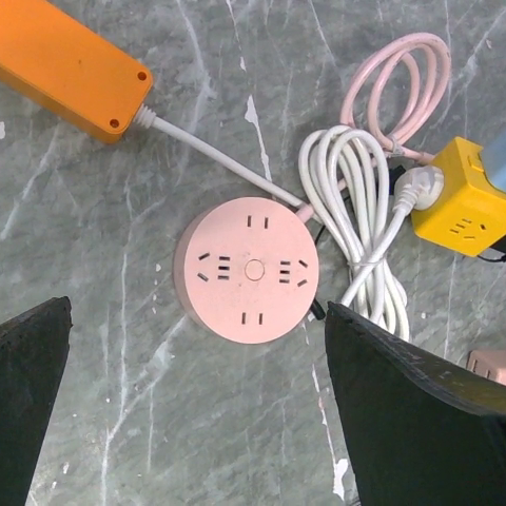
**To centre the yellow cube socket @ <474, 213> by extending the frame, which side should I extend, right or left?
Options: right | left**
right

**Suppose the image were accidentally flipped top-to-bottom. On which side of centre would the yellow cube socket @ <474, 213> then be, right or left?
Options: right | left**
right

